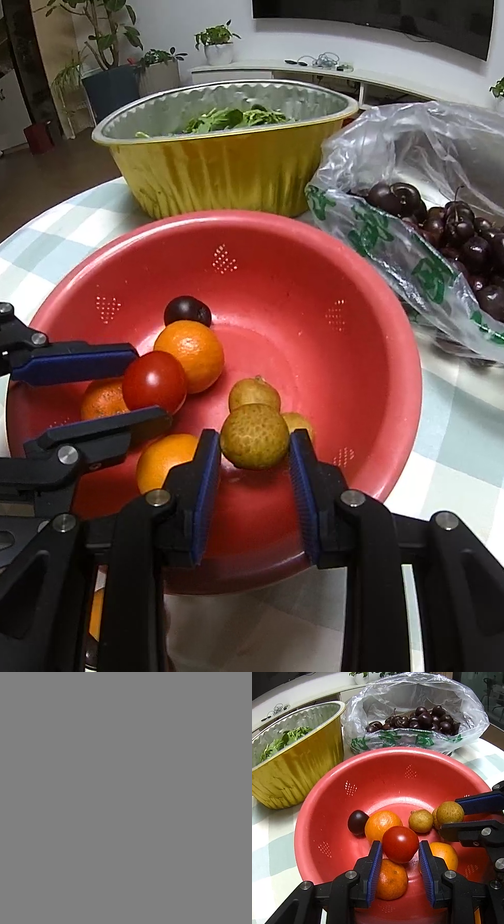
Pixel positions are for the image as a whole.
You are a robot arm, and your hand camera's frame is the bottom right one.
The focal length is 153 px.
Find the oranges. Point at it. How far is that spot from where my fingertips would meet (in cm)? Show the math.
Where the fingertips would meet: pixel (399, 846), depth: about 13.1 cm
Oranges: pixel (382, 822), depth: about 14.2 cm
Ahead = object depth - fingertip depth = 14.2 - 13.1 = 1.1 cm
Right of the fingertips: about -1.6 cm
Down from the fingertips: about -2.0 cm
Distance = sqrt(ahead^2 + right^2 + down^2) = sqrt(1.1^2 + (-1.6)^2 + (-2.0)^2) = 2.8 cm
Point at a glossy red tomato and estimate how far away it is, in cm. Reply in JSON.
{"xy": [400, 844], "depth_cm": 11.7}
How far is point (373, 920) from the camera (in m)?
0.077
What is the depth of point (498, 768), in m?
0.260
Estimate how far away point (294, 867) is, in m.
0.145
